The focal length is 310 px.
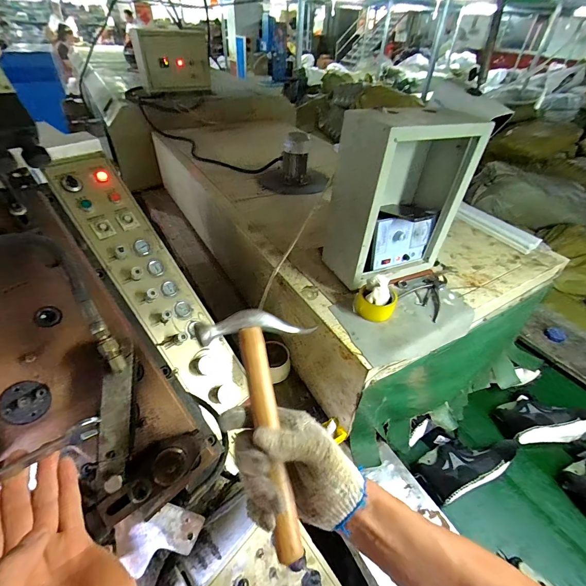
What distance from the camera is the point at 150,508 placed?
37.0cm

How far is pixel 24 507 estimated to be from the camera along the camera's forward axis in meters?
0.255

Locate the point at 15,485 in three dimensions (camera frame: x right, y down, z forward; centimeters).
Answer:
(-23.3, 16.2, 26.2)

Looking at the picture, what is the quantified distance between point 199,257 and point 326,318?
3.138 feet

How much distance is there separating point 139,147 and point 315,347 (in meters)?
1.822

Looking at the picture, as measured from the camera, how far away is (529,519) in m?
0.811

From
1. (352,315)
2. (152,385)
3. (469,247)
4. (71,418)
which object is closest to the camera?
(71,418)

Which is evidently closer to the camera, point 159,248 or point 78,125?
point 159,248

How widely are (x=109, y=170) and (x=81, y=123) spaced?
163.1 cm

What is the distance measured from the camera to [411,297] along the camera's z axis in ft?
2.757

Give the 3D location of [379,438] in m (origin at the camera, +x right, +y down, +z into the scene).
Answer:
(0.245, 0.413, 0.883)

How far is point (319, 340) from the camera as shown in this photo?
805mm

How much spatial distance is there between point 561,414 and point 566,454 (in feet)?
0.377

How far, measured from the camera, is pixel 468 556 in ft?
1.028

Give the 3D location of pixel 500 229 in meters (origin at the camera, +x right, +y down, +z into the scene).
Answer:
(0.730, -0.222, 1.094)

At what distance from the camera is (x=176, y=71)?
1.881 m

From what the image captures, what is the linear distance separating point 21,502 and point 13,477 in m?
0.023

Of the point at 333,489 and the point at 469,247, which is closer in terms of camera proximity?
the point at 333,489

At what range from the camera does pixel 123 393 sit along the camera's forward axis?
0.353 metres

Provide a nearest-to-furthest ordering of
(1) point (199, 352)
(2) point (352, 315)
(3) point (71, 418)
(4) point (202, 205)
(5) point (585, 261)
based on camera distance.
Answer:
(3) point (71, 418)
(2) point (352, 315)
(1) point (199, 352)
(4) point (202, 205)
(5) point (585, 261)

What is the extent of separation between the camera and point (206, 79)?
1941mm

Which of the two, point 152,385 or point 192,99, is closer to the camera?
point 152,385

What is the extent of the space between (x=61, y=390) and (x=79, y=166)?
77.1 cm
